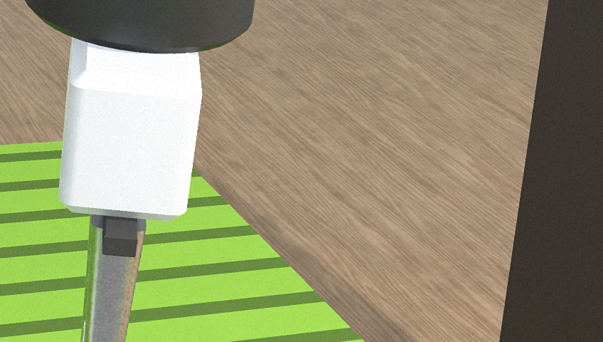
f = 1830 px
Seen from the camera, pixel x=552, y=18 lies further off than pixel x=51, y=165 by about 1.8 ft.
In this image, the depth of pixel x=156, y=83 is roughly 1.6 ft.
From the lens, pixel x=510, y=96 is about 13.0 ft away.
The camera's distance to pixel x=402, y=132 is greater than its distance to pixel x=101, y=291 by 10.4 ft.
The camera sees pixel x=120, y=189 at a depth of 1.6 ft.
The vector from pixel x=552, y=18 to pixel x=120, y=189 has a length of 4.7 ft.
